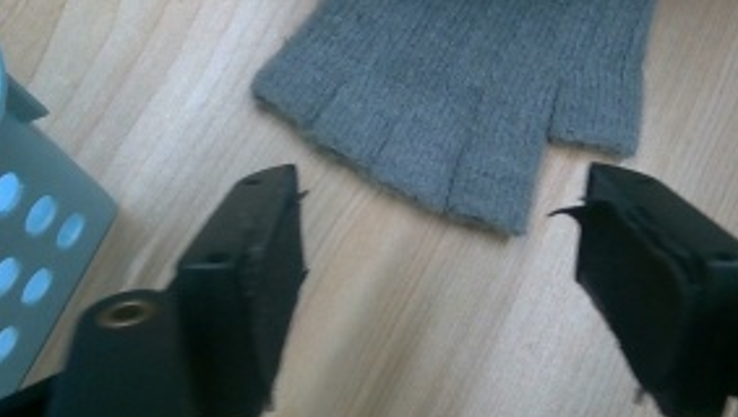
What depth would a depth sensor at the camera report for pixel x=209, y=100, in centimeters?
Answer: approx. 18 cm
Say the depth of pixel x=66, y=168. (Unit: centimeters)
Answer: approx. 13 cm
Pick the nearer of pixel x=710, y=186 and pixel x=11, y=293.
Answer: pixel x=11, y=293
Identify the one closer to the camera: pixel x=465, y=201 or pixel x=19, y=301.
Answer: pixel x=19, y=301
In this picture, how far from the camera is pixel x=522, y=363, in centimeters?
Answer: approx. 16 cm
